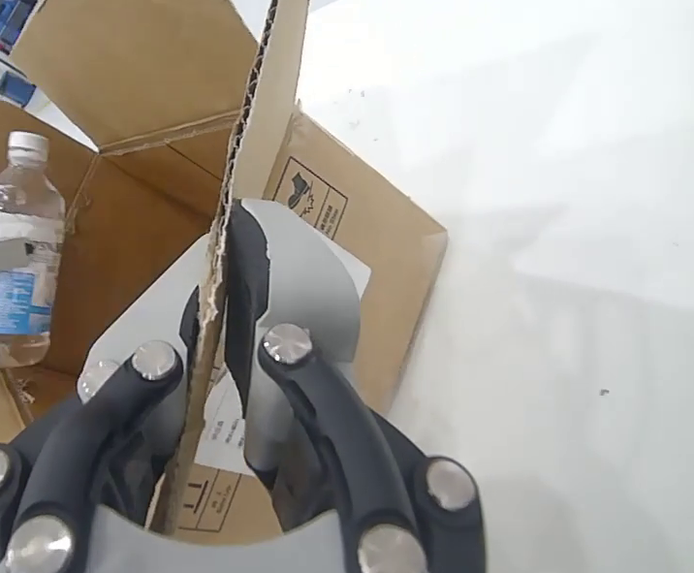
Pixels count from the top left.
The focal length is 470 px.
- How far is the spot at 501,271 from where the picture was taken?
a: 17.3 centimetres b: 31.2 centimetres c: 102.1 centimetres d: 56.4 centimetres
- b
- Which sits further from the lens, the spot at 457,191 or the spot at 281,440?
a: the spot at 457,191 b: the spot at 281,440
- a
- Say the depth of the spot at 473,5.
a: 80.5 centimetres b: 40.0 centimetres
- b
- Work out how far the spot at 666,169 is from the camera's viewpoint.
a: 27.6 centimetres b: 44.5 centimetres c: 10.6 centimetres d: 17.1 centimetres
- a
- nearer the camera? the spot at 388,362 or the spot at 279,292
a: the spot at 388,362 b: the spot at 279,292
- b
